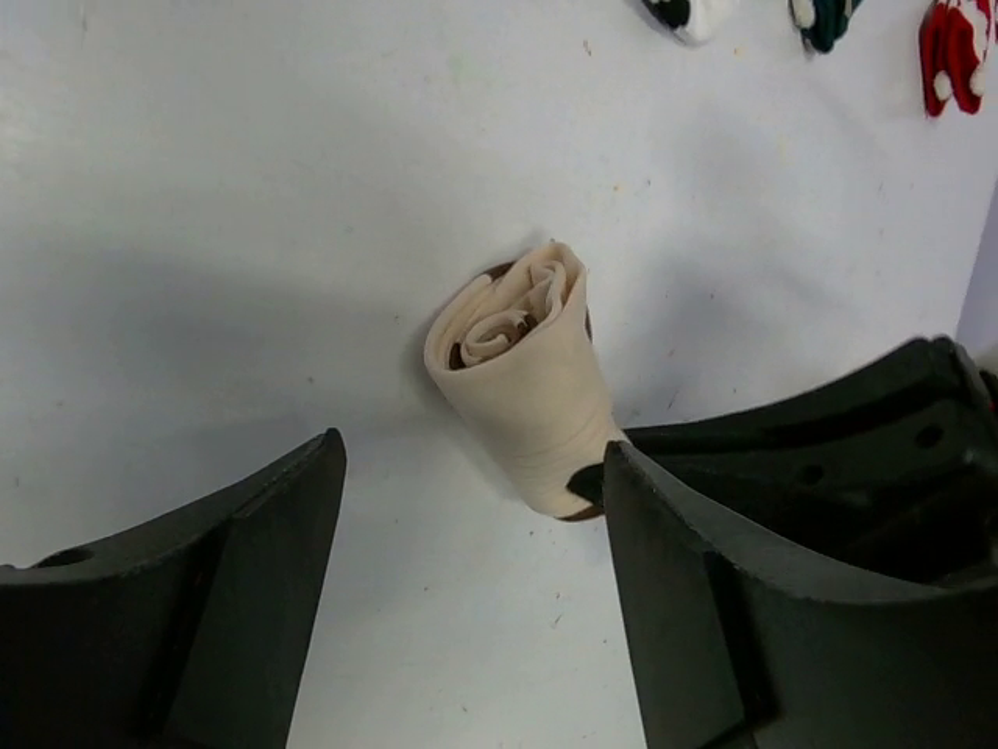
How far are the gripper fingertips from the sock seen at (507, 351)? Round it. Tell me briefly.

Around 2 inches to the sock seen at (507, 351).

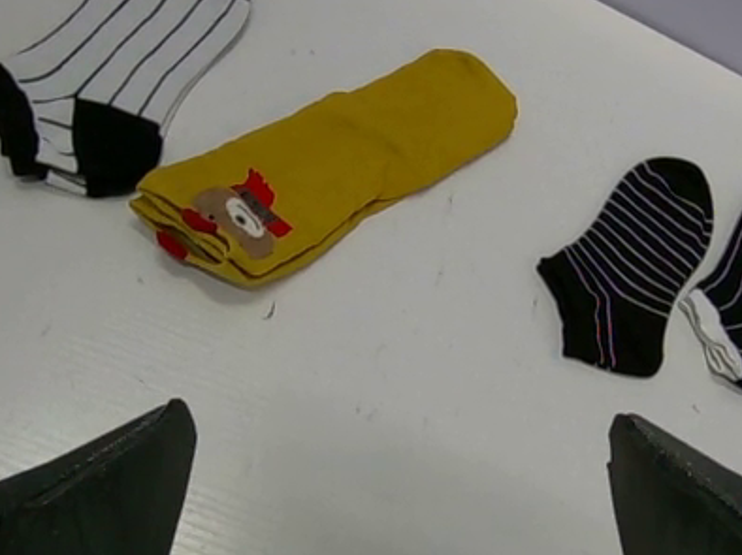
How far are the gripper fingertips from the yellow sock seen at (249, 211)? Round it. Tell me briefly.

Around 12 inches to the yellow sock seen at (249, 211).

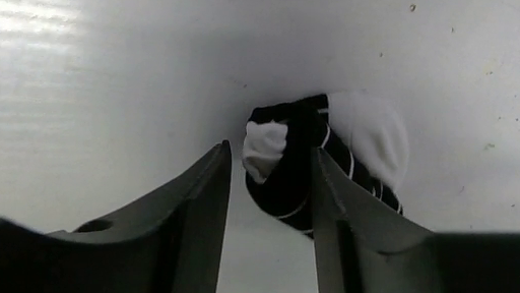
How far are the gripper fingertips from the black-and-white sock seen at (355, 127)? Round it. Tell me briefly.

Around 2 inches to the black-and-white sock.

